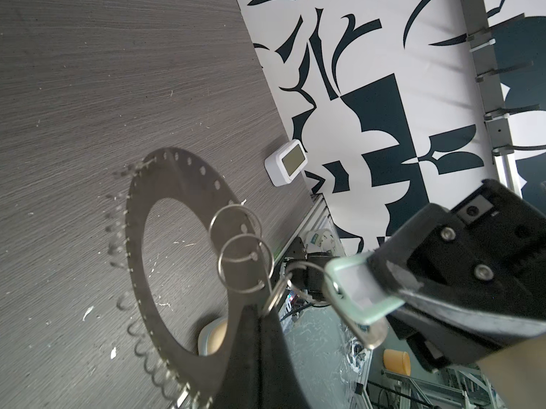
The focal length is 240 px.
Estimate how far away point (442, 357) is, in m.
0.14
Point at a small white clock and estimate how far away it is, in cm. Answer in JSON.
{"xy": [287, 161], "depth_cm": 61.7}
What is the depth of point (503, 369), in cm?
12.9
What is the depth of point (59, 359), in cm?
26.9
